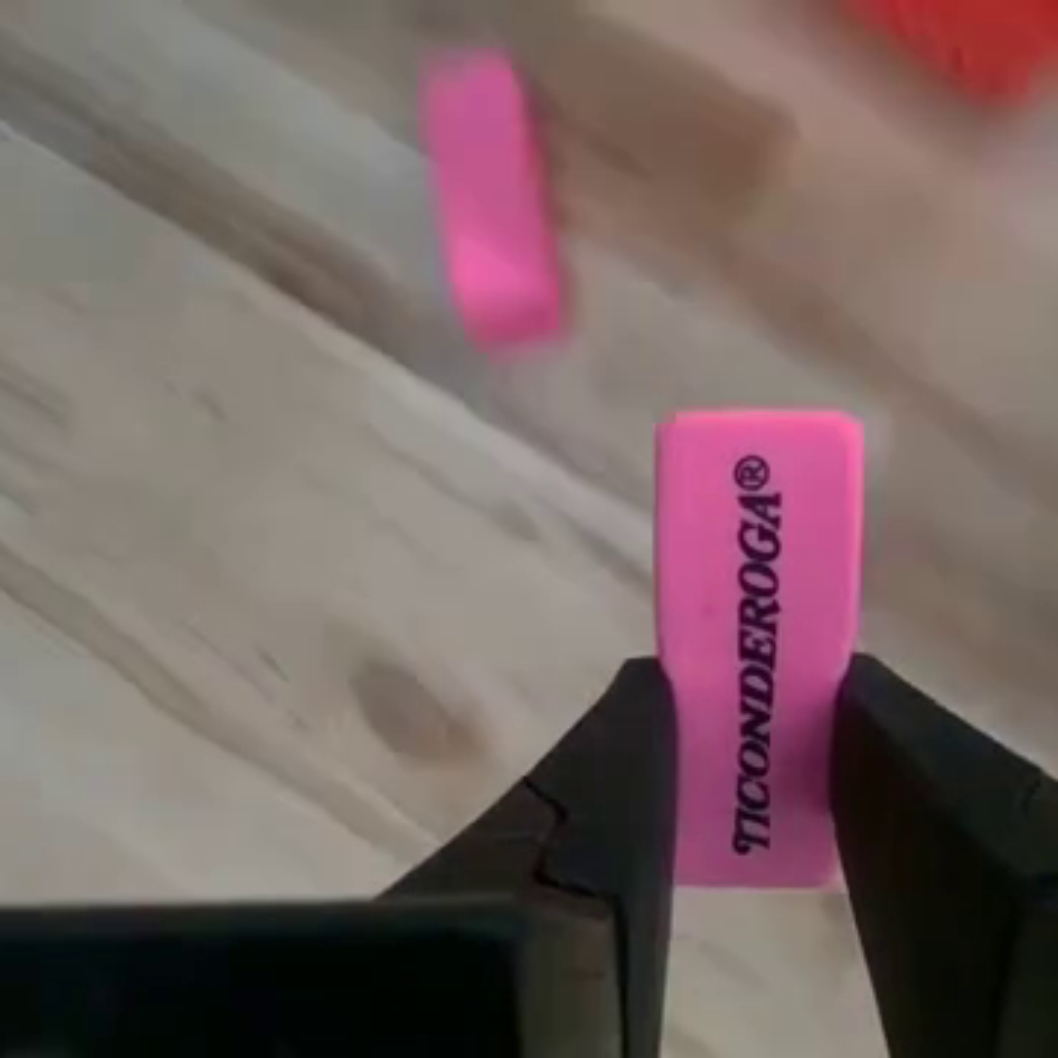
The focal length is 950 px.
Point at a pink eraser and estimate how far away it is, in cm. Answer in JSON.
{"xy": [762, 592], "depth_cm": 9.5}
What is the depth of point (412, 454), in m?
0.212
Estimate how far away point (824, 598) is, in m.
0.095
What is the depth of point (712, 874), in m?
0.101
